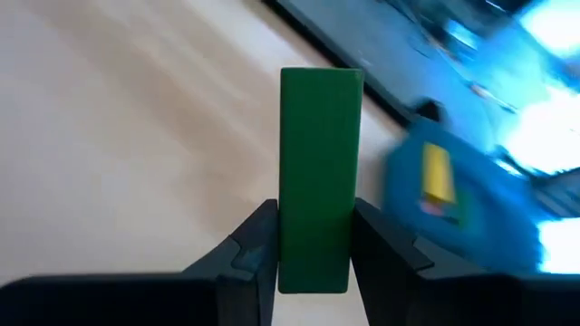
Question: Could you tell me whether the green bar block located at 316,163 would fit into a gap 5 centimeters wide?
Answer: yes

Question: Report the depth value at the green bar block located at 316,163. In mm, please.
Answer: around 93 millimeters

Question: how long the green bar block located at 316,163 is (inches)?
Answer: around 2.9 inches

